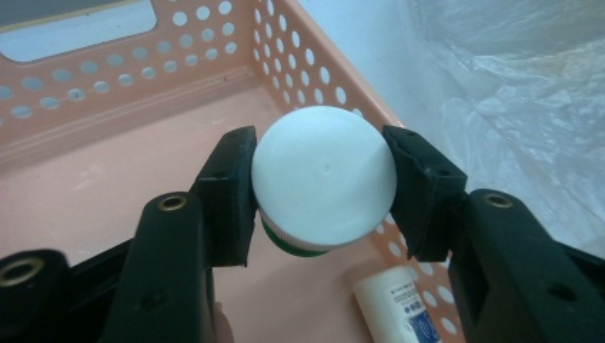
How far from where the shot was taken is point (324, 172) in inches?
3.01

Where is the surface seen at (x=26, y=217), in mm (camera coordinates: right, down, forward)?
(-159, 26, 177)

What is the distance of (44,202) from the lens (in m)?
0.18

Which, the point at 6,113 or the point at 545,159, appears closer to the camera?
the point at 6,113

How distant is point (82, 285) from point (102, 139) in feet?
0.57

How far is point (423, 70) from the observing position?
0.26 meters

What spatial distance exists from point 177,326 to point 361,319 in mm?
152

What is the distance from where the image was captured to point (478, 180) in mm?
223

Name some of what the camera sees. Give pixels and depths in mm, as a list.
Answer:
- round-capped jar (324, 177): 76 mm

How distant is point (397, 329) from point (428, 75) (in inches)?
7.94

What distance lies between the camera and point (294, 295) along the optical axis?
174mm

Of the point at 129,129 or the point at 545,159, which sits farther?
the point at 545,159

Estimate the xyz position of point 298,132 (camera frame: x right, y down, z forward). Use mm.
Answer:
(-1, -10, 81)

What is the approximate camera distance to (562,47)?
29.5cm

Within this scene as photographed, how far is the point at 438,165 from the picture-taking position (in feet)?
0.23

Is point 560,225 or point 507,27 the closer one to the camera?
point 560,225

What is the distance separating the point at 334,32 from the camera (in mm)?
278

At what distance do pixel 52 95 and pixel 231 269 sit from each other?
0.15 m
